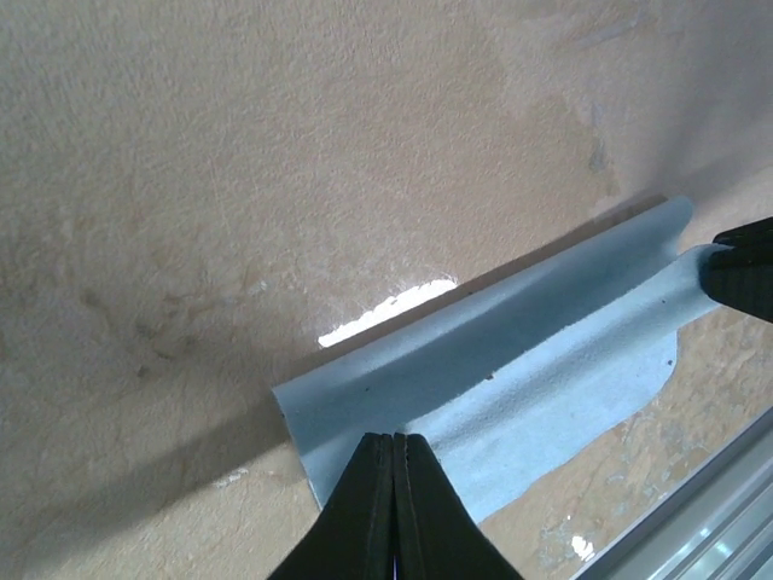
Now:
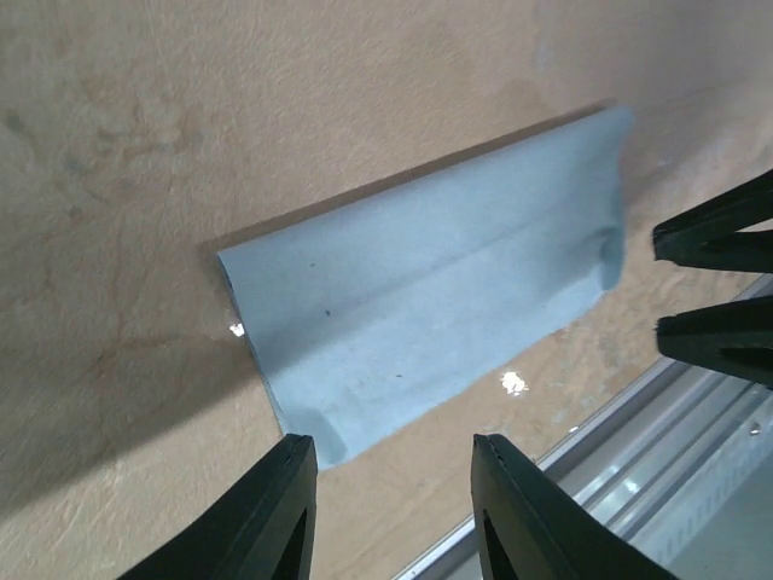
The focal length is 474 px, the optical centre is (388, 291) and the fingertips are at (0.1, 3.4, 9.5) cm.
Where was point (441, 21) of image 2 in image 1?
[496, 142]
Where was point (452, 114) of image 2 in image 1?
[508, 229]
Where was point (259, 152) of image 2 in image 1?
[316, 294]
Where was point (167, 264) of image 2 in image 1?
[227, 408]
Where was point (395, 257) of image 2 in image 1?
[449, 371]
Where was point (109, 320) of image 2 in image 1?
[173, 467]
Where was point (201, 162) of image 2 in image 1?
[260, 310]
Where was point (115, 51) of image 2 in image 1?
[182, 221]
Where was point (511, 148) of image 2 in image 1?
[567, 252]
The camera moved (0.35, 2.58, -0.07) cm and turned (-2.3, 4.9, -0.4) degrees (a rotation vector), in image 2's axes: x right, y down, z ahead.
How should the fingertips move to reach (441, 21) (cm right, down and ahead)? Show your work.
In image 1: (496, 142)
Lens distortion: small
With the camera's turn undone = (496, 142) rotated by (2.3, -4.9, 0.4) degrees = (456, 124)
Shift in y = 124 - 21 = 103 px
Pixels from centre = 124 - 291 = -167 px
Depth = (focal length * move down - pixels from centre * move ahead) / shift = (474 * 2.58 - (-167) * (-0.07)) / 103 = (1222.92 - 11.69) / 103 = 1211.23 / 103 = 11.8 cm
Right of the camera = (x - centre x) * depth / focal length = (441 - 388) * 11.8 / 474 = 1.3 cm
Down from the camera = (y - centre y) * depth / focal length = (21 - 291) * 11.8 / 474 = -6.7 cm
Offset = (right, down, depth) - fingertips = (1.3, -6.7, 11.8) - (0.1, 3.4, 9.5) = (1.2, -10.1, 2.3) cm
Between the fingers? no
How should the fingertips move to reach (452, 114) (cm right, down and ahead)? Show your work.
In image 1: (508, 229)
Lens distortion: small
With the camera's turn undone = (508, 229) rotated by (2.3, -4.9, 0.4) degrees = (467, 211)
Shift in y = 211 - 114 = 97 px
Pixels from centre = 211 - 291 = -80 px
Depth = (focal length * move down - pixels from centre * move ahead) / shift = (474 * 2.58 - (-80) * (-0.07)) / 97 = (1222.92 - 5.6) / 97 = 1217.32 / 97 = 12.5 cm
Right of the camera = (x - centre x) * depth / focal length = (452 - 388) * 12.5 / 474 = 1.7 cm
Down from the camera = (y - centre y) * depth / focal length = (114 - 291) * 12.5 / 474 = -4.7 cm
Offset = (right, down, depth) - fingertips = (1.7, -4.7, 12.5) - (0.1, 3.4, 9.5) = (1.6, -8.1, 3.0) cm
Between the fingers? no
